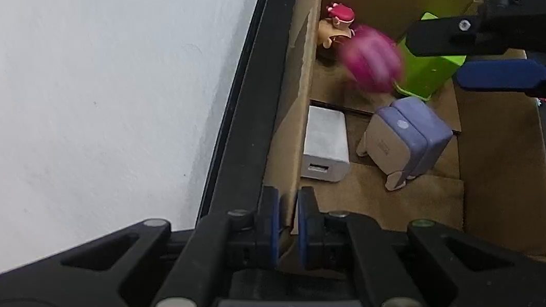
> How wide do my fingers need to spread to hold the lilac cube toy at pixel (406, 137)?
5.3 centimeters
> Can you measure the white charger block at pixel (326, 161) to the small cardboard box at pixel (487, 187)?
12.0 centimeters
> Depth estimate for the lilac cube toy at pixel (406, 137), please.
23.5 centimeters
